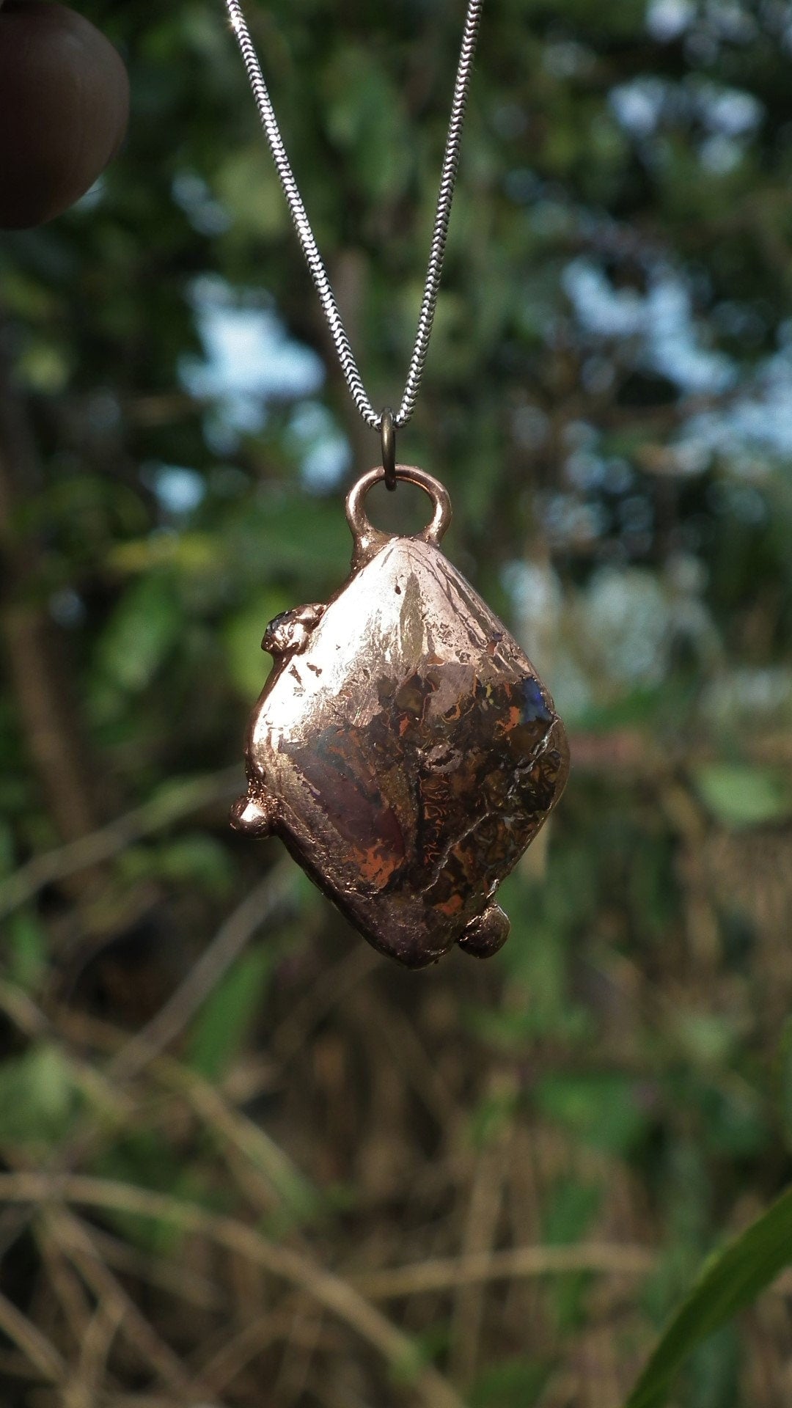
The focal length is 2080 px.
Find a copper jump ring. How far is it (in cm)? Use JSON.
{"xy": [388, 446], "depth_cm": 17.2}
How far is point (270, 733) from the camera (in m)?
0.169
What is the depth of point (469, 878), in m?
0.170
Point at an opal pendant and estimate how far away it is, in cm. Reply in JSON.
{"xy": [405, 743], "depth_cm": 16.9}
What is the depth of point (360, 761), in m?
0.168
